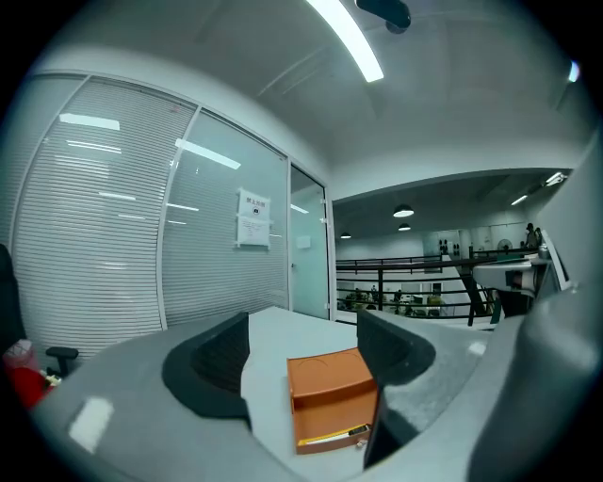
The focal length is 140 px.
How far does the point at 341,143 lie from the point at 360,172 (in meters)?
0.76

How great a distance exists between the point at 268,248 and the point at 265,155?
37.38 inches

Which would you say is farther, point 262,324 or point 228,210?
point 228,210

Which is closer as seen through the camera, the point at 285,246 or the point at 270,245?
the point at 270,245

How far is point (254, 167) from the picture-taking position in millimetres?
1199

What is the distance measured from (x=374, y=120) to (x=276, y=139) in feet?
6.11

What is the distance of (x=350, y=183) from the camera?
2209mm

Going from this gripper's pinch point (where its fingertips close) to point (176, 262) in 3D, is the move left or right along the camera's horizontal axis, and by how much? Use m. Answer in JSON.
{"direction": "left", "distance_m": 0.784}

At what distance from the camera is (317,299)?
2.17 metres

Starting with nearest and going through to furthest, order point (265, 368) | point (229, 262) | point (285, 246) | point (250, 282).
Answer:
point (265, 368)
point (229, 262)
point (250, 282)
point (285, 246)

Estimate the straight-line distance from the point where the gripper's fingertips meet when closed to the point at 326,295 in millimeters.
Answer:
2142

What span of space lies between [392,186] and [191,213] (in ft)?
7.80

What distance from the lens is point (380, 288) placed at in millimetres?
1904

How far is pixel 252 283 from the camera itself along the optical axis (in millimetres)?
1122

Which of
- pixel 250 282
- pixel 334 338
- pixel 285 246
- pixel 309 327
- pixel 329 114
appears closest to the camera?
pixel 334 338

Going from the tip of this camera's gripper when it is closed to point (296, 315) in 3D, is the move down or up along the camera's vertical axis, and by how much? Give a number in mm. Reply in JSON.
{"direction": "down", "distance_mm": 404}

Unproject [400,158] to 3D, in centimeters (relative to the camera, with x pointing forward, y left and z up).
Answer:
(168.5, -146.0, 128.0)

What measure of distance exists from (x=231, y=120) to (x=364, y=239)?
18.037 ft

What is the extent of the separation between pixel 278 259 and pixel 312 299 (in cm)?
120.9

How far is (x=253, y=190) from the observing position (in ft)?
3.88

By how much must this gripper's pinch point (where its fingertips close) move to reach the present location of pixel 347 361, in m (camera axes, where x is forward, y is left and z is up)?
(0.225, -0.121, -0.286)

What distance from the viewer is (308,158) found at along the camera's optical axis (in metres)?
1.91

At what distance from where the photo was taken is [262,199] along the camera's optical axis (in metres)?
1.25

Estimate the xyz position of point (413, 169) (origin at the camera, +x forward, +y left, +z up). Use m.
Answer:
(1.587, -1.566, 1.059)

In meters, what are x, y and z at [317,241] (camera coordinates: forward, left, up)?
(2.235, -0.240, 0.043)

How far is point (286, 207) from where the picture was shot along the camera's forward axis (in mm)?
1491

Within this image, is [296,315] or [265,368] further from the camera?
[296,315]
